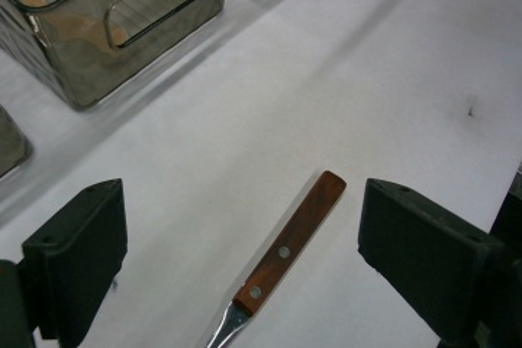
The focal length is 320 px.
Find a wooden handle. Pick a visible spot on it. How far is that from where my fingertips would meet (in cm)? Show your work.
Where the fingertips would meet: pixel (247, 192), depth ≈ 11.2 cm
Wooden handle: pixel (313, 209), depth ≈ 18.5 cm
Forward = object depth - fingertip depth = 18.5 - 11.2 = 7.3 cm
Right of the fingertips ≈ 4.6 cm
Down from the fingertips ≈ 1.5 cm
Total distance = √(forward² + right² + down²) = √(7.3² + 4.6² + 1.5²) = 8.8 cm
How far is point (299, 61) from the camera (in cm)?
24.5
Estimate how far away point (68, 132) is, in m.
0.199
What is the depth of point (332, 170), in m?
0.207
